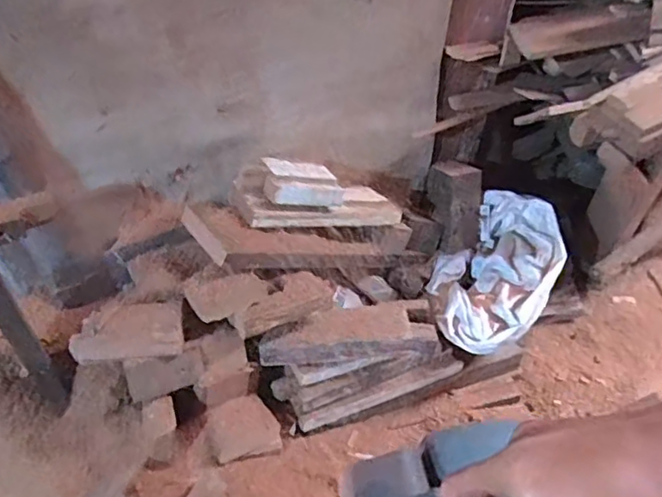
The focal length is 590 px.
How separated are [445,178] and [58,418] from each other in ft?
3.226

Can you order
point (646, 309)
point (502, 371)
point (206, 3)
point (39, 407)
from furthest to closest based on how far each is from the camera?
point (646, 309), point (502, 371), point (39, 407), point (206, 3)

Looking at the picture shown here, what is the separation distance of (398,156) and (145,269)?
61.1 cm

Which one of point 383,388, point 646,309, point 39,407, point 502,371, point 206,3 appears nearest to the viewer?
point 206,3

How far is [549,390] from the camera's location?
1441mm

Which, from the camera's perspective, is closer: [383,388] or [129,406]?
[129,406]

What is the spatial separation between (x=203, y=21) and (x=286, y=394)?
732mm

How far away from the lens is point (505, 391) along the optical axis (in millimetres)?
1431

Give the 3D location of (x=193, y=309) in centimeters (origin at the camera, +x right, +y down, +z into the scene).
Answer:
(-24.8, 10.9, 106.3)

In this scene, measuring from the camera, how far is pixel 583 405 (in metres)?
1.407

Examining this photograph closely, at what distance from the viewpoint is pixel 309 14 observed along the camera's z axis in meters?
1.038

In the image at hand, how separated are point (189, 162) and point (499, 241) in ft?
2.432

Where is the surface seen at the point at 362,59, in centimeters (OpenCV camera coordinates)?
(6.1, -36.6, 114.1)

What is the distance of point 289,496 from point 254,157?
0.692 m

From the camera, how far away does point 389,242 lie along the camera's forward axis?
135.6cm

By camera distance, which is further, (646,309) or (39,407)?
(646,309)

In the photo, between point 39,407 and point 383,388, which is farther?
point 383,388

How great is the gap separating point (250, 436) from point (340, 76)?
2.436 ft

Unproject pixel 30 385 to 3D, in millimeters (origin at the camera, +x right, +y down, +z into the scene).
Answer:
(-577, 264, 1131)

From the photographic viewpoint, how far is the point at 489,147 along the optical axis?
5.582 feet

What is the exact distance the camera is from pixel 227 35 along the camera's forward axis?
39.82 inches

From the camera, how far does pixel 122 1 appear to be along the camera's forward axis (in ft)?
2.947

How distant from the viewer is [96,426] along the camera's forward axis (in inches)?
46.50
